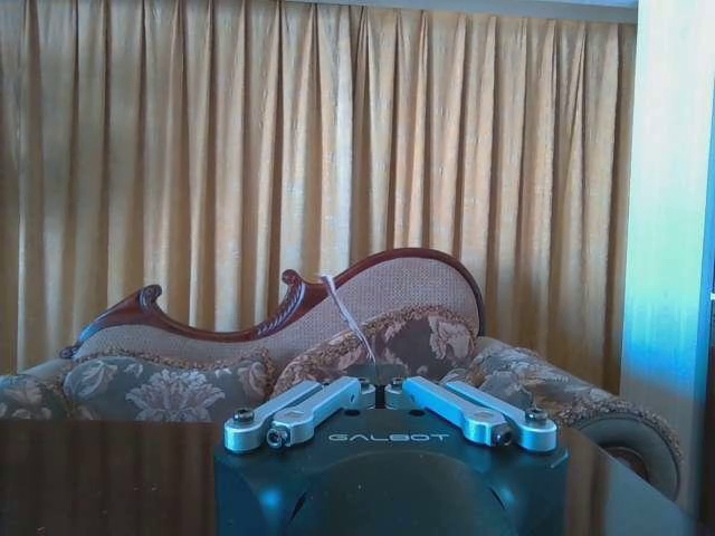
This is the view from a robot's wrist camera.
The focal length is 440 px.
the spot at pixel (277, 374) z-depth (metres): 1.63
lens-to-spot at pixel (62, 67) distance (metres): 2.22
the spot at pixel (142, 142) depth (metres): 2.26
